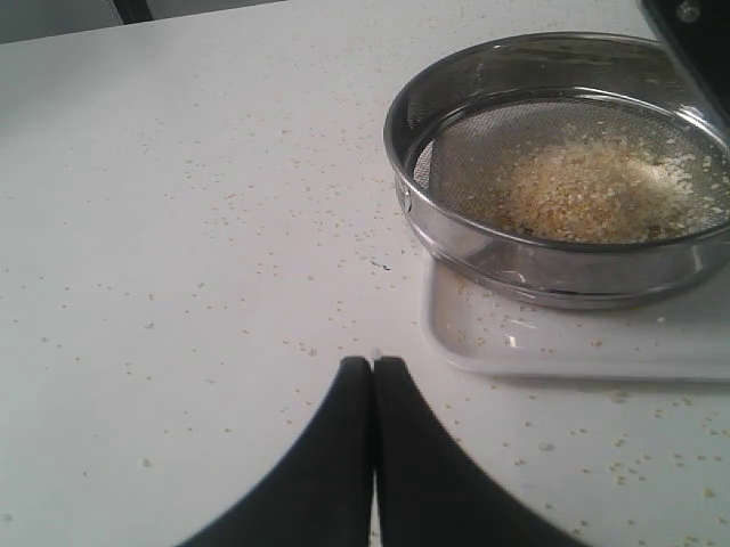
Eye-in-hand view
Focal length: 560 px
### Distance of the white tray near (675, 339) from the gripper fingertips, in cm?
20.3

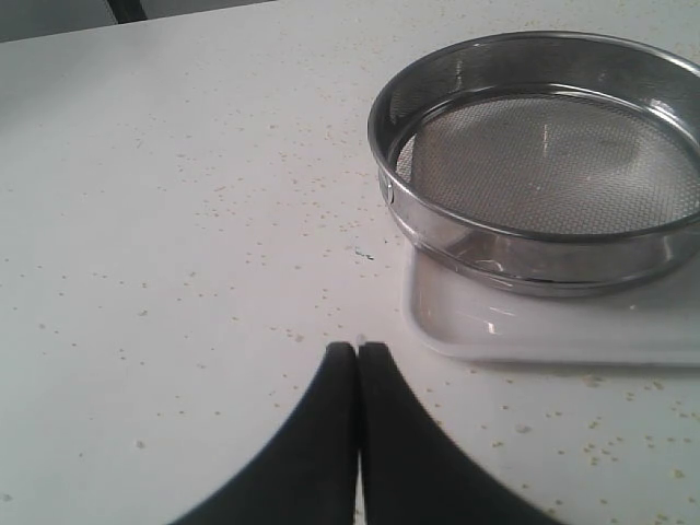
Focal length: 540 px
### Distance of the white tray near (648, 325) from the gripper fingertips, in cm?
20.3

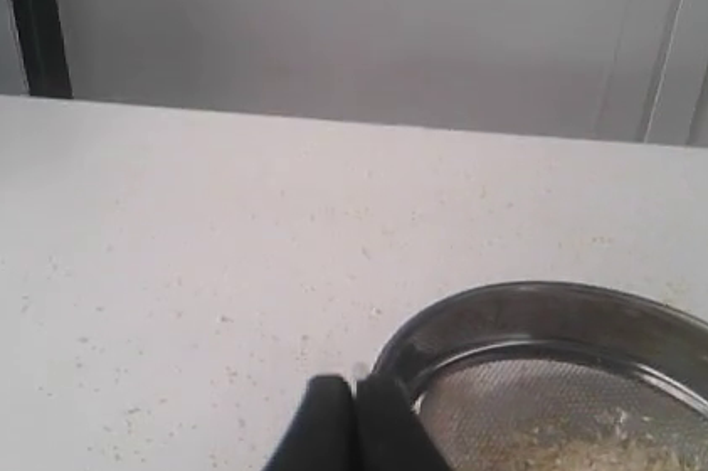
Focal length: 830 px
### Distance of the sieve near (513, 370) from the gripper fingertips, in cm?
32.3

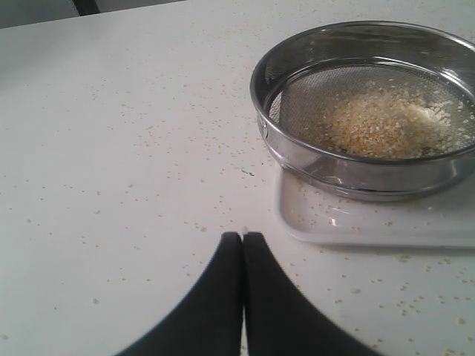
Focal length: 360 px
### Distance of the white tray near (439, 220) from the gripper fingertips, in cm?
20.3

